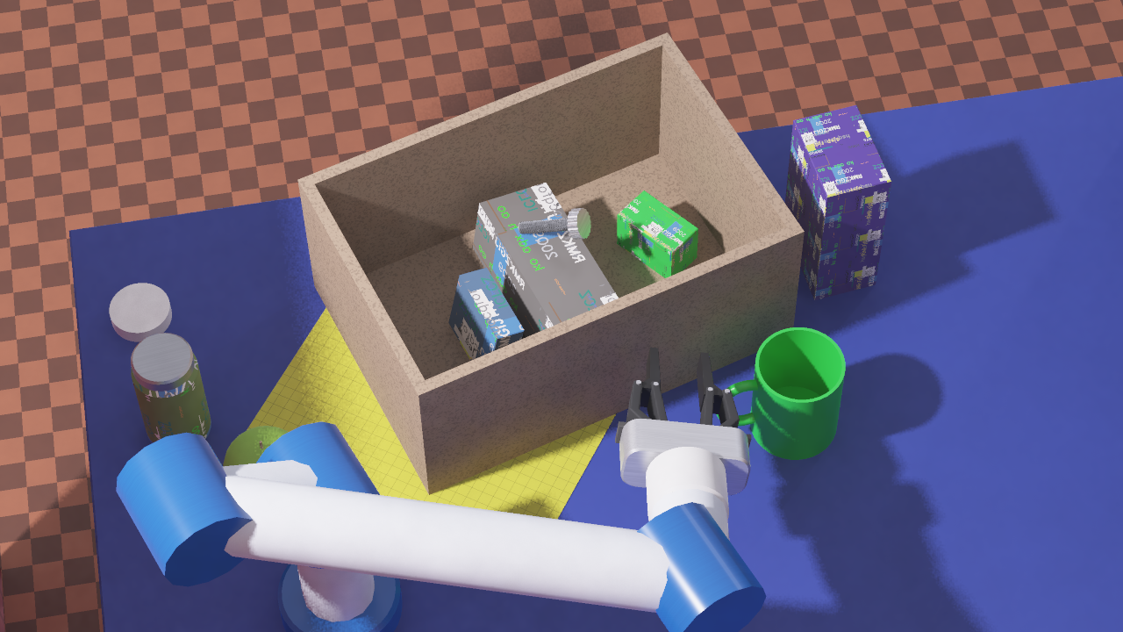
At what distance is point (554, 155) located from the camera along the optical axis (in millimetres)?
2504

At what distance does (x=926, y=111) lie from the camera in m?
2.618

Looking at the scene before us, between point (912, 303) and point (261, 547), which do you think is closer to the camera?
point (261, 547)

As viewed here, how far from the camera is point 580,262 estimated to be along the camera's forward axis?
243.0 cm

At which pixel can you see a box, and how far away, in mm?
(657, 235), 2470 mm

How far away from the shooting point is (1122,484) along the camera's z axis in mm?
2374

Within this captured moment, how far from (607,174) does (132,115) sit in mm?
1084

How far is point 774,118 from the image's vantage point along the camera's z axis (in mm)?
3441

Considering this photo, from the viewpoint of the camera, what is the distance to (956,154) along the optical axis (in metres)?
2.588

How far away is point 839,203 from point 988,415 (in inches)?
9.73

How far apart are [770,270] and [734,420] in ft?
0.608

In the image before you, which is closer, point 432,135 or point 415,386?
point 415,386

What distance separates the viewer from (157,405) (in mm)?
2328

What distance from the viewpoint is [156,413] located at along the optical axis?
2.342 metres

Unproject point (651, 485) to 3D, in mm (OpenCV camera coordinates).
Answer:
(74, 140, 2155)

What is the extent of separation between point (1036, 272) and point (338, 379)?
677 mm

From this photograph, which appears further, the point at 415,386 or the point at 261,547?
the point at 415,386

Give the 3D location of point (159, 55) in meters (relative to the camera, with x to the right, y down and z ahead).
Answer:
(-0.542, -0.351, 3.513)

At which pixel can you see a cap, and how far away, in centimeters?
(140, 312), 247.3 centimeters
